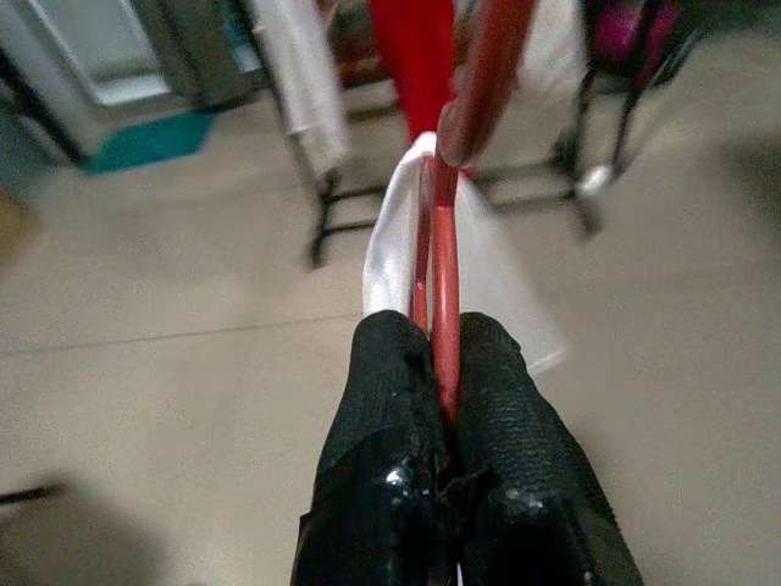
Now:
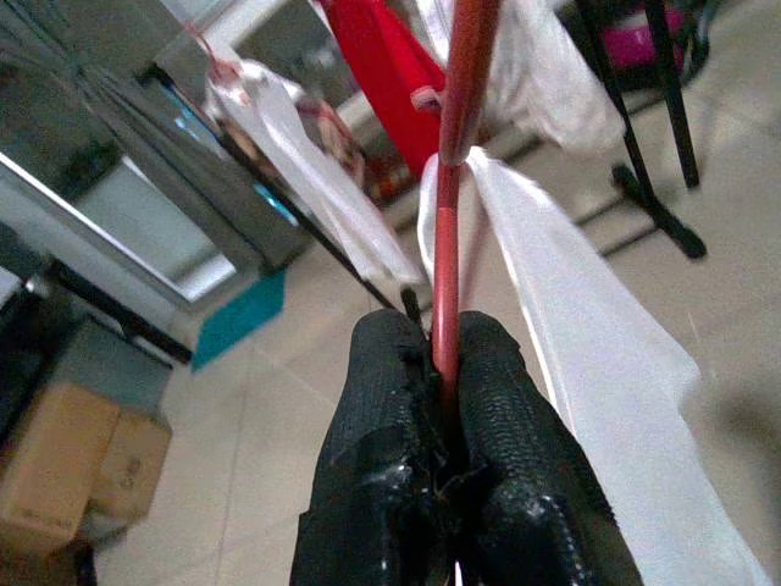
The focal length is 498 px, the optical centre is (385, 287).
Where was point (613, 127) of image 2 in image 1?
[574, 74]
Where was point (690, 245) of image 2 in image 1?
[590, 219]
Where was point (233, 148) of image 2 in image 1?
out of view
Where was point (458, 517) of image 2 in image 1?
on the gripper
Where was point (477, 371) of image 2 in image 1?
on the gripper
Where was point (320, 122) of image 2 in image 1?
out of view
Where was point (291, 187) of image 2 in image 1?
[254, 6]
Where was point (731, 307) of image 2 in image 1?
[600, 278]
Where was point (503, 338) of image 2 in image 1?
on the gripper
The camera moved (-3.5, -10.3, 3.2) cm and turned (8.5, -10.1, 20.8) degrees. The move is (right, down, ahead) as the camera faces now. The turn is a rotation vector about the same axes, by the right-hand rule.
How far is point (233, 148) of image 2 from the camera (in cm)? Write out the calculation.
In image 1: out of view, so can't triangulate
Estimated depth ≈ 102.0 cm
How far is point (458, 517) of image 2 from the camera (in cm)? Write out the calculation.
In image 1: it moves with the camera, so can't triangulate
Estimated depth ≈ 6.2 cm
